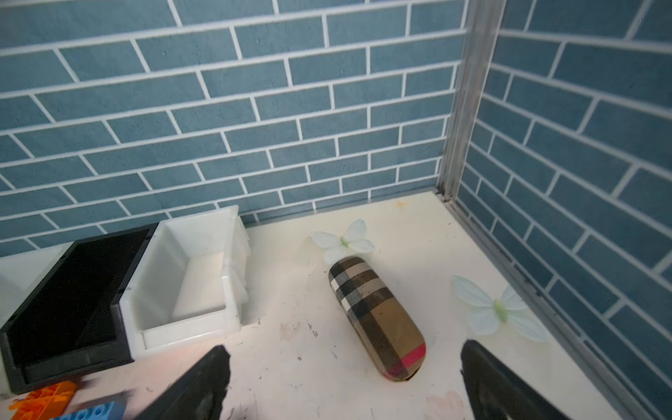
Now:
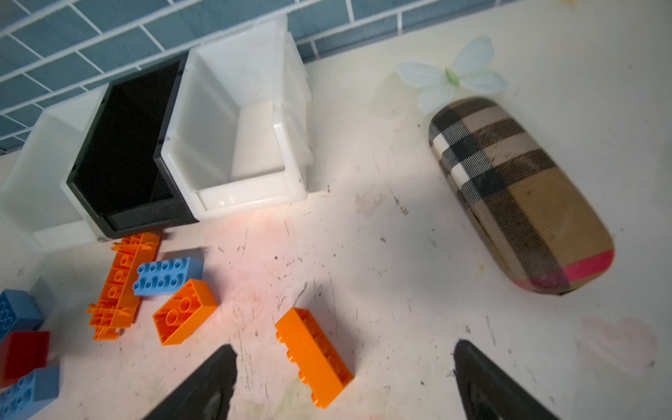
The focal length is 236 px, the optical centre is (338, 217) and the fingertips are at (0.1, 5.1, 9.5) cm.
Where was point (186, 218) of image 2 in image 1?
[121, 358]
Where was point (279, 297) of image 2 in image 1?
out of view
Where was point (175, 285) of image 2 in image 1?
out of view
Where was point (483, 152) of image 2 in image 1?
[356, 290]
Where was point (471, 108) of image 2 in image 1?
[350, 264]
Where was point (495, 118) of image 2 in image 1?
[362, 270]
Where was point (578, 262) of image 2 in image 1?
[408, 354]
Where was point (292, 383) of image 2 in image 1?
out of view
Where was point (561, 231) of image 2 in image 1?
[397, 335]
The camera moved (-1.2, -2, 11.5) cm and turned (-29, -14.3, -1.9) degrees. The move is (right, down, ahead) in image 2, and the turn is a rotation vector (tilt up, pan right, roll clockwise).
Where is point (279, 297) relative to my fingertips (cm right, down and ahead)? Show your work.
In image 1: out of view, so can't triangulate
Depth ≈ 22.6 cm
Right of the camera ≈ -5.7 cm
Down from the camera ≈ 7.1 cm
Offset = (right, down, depth) - fingertips = (-5.7, 7.1, 22.6) - (0.1, 5.1, 9.5) = (-5.8, 2.0, 13.1) cm
If I closed now, would that point be between the fingertips? no
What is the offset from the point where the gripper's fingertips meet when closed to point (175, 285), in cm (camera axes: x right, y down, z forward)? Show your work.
In image 1: out of view, so can't triangulate
Depth ≈ 23.6 cm
Right of the camera ≈ -16.4 cm
Down from the camera ≈ 6.4 cm
Offset = (right, down, depth) - fingertips = (-16.4, 6.4, 23.6) - (0.1, 5.1, 9.5) = (-16.5, 1.3, 14.1) cm
If I closed now, would that point be between the fingertips? no
